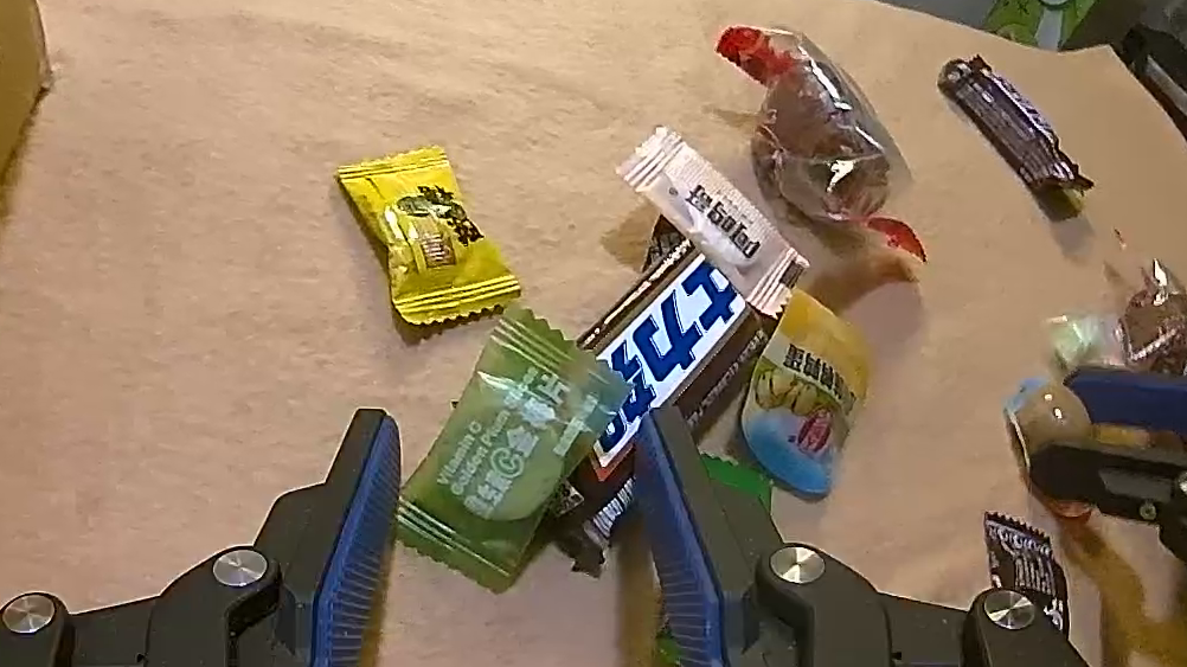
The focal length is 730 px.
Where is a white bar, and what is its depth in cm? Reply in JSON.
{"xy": [711, 211], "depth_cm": 16.2}
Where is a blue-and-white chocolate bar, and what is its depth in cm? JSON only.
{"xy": [668, 354], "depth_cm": 13.4}
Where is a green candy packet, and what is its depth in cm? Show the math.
Position in the image: (508, 460)
Endpoints: (449, 417), (565, 482)
Size in the image = sqrt((565 - 449)^2 + (482 - 417)^2) = 133 px
Physical size: about 2.2 cm
Depth = focal length * physical size / size in the image = 730 * 2.2 / 133 = 12.1 cm
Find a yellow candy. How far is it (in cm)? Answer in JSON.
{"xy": [425, 238], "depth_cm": 15.0}
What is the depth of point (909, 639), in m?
0.063
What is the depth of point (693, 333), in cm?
13.8
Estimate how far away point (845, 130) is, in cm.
17.7
